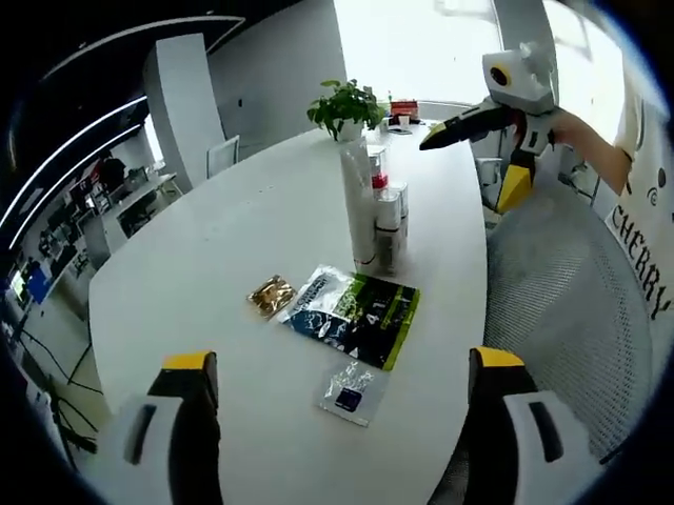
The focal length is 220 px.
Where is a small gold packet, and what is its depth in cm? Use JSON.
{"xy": [275, 294], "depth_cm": 31.6}
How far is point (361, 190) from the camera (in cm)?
23.0
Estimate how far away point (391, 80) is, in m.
1.835
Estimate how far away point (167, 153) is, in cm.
197.4
